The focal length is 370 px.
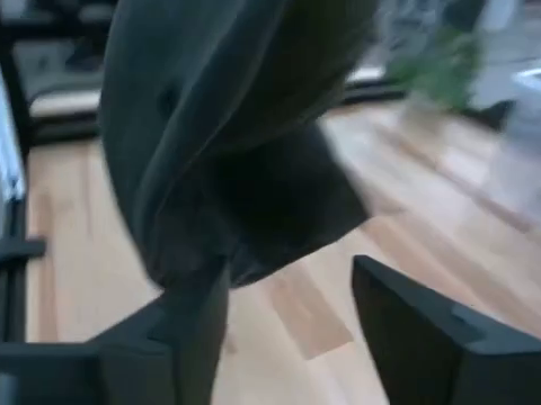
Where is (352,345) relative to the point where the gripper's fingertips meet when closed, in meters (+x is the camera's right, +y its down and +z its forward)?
(0.058, 0.093, 0.178)

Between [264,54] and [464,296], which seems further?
[464,296]

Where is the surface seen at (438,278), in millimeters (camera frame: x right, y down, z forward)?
(161, 73, 356)

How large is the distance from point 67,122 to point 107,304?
33.2 centimetres

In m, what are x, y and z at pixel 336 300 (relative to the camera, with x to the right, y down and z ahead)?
(0.057, 0.086, 0.322)

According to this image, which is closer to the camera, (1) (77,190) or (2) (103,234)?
(2) (103,234)

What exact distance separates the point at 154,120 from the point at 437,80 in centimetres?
60.0

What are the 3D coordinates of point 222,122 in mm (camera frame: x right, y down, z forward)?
(-13, -22, 102)

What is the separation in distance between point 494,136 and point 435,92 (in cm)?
14.3

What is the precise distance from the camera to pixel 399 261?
37.0 cm

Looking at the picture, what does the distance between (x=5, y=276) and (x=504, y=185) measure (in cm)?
54.1

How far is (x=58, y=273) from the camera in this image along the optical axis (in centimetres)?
31.3

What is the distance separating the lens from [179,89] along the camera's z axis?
10.5cm

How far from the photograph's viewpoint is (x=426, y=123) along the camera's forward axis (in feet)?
2.167

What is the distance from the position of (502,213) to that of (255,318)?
1.130 feet

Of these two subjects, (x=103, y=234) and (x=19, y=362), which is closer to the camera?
(x=19, y=362)

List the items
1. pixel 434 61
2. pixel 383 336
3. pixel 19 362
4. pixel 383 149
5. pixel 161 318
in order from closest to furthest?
pixel 19 362 → pixel 161 318 → pixel 383 336 → pixel 383 149 → pixel 434 61

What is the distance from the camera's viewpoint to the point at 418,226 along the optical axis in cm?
41.8

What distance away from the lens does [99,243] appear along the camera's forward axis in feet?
1.140

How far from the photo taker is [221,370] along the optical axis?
260mm

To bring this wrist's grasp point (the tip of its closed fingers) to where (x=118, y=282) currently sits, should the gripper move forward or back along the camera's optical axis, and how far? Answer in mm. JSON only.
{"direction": "forward", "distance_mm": 203}

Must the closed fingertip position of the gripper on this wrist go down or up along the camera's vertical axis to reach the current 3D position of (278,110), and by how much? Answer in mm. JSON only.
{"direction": "up", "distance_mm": 47}

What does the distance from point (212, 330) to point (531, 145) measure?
0.450m

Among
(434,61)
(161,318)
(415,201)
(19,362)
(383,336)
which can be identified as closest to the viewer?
(19,362)

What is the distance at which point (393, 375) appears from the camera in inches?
3.21

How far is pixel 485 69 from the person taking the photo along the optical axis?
66.4 cm

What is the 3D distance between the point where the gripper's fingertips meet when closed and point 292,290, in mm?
225
